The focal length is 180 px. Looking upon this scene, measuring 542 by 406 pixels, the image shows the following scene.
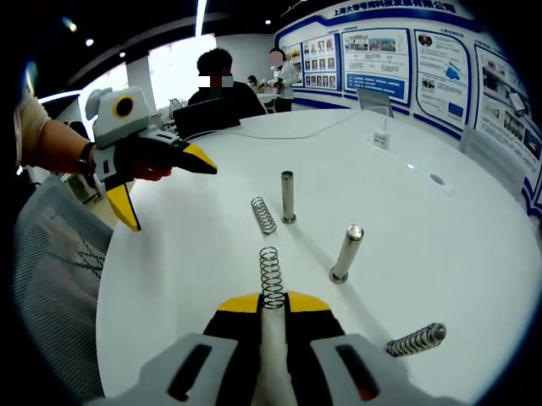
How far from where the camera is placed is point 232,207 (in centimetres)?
22.5

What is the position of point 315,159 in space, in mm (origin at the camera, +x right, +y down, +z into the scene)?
(77, -93, 317)

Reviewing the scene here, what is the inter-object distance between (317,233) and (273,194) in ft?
0.29

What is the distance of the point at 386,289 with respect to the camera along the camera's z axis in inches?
4.82

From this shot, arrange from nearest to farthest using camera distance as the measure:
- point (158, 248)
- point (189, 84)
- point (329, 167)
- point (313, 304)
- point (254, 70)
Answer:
point (313, 304), point (158, 248), point (329, 167), point (189, 84), point (254, 70)

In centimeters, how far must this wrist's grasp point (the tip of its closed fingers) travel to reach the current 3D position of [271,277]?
2.2

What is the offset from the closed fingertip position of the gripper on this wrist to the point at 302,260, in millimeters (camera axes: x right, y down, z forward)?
(22, -14, 32)

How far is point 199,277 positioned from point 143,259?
0.280 feet

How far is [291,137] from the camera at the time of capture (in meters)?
0.43

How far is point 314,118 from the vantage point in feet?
1.97

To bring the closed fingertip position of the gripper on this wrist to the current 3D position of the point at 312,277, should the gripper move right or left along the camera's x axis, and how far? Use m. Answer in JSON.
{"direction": "right", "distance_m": 0.029}

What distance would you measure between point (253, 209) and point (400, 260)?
0.18 m

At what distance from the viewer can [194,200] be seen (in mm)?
243

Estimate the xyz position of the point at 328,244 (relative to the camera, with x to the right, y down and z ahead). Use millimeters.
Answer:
(53, 35, 169)

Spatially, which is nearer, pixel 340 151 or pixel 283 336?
pixel 283 336

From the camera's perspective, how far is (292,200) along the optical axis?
0.18 metres

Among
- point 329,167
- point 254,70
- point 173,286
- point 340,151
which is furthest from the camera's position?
point 254,70

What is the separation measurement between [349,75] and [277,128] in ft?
8.35

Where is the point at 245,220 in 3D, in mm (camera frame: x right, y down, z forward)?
(-34, 13, 205)

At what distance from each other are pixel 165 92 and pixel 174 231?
476.3 centimetres

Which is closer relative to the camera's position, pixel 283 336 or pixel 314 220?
pixel 283 336

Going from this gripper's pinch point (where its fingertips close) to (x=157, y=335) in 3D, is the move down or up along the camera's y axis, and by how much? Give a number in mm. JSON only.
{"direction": "down", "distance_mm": 47}

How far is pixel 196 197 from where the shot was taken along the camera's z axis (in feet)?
0.82

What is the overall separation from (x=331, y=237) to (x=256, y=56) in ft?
16.84

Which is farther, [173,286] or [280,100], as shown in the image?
[280,100]

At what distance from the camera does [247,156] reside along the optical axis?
0.35 metres

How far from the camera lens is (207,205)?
0.23m
